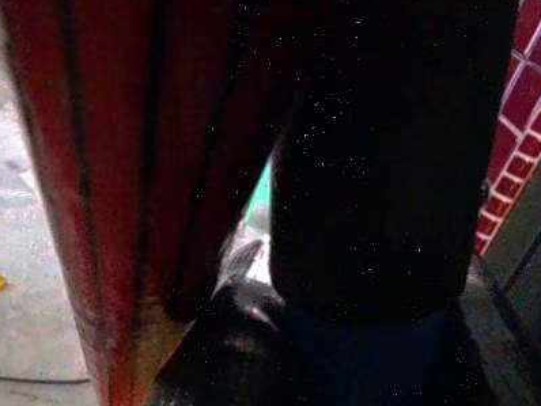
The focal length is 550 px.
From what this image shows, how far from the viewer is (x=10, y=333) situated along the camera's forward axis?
3.433 feet

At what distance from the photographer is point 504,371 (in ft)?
0.197

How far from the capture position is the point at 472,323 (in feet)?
0.215

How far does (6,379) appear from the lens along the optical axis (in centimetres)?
96.0

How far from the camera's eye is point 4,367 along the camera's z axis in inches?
38.61

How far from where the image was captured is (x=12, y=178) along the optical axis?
1470mm

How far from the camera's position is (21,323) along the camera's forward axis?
1.072m

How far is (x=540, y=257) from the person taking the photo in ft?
1.528
